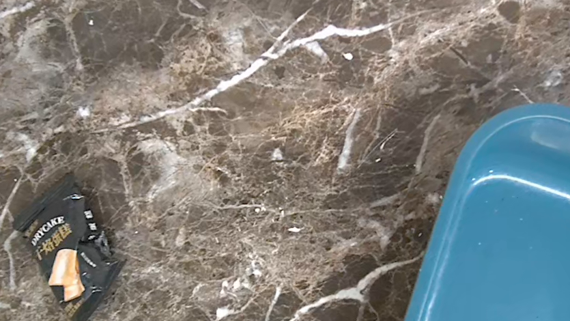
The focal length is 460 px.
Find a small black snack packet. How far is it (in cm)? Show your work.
Pixel: (59, 228)
Edges: (41, 197), (101, 299)
Span in pixels = √((101 − 41)² + (299 − 197)²) = 118 px
True span ≈ 7.6 cm
Depth = focal length × true span / span in pixels = 460 × 7.6 / 118 = 29.6 cm
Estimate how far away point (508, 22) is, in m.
0.329
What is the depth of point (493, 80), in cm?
32.4
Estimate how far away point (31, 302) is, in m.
0.303
